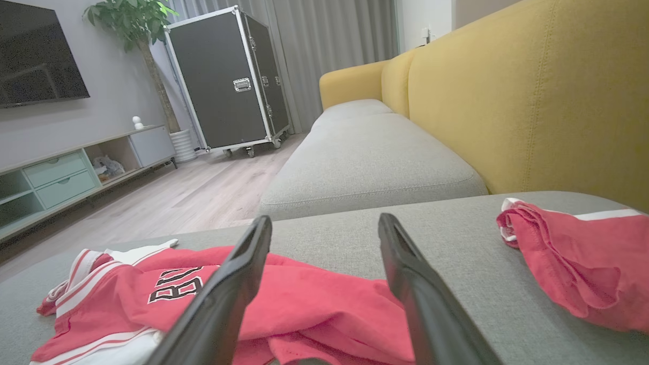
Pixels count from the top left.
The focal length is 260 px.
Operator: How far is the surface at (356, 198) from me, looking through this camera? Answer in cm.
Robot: 60.0 cm.
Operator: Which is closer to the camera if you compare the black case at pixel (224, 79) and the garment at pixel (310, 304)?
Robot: The garment.
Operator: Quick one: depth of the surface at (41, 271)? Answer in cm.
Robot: 43.5 cm.
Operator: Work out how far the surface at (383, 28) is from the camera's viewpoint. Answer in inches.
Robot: 127.6 in.
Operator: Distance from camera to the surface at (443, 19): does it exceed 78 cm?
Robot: Yep.
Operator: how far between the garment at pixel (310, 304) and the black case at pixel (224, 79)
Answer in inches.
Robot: 105.1 in.
